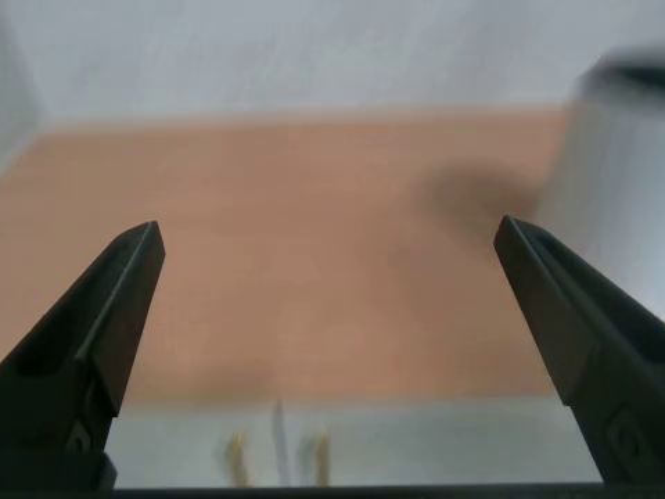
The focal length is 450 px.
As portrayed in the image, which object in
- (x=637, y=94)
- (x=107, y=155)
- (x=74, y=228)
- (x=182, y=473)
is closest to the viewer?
(x=637, y=94)

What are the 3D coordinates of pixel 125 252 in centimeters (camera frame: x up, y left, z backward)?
(-0.1, 5.1, -10.7)

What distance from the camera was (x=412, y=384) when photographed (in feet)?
1.092

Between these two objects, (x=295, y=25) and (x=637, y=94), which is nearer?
(x=637, y=94)

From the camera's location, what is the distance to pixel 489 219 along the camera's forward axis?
513 millimetres

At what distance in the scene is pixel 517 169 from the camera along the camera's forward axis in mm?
613

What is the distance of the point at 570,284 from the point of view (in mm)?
103

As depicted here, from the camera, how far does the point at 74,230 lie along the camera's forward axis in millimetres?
482

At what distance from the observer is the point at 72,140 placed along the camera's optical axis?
68.2cm

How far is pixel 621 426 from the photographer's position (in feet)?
0.276

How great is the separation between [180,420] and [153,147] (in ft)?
1.533

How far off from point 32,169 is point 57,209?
13.8 centimetres

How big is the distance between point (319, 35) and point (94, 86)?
370mm

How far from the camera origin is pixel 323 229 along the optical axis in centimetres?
49.4

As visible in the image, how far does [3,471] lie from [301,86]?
29.57 inches

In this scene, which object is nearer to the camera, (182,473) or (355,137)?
(182,473)

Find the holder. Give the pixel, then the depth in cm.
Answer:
[646,194], 32.2 cm

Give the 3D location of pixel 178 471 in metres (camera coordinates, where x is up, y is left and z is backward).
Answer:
(-0.194, 0.135, -0.382)
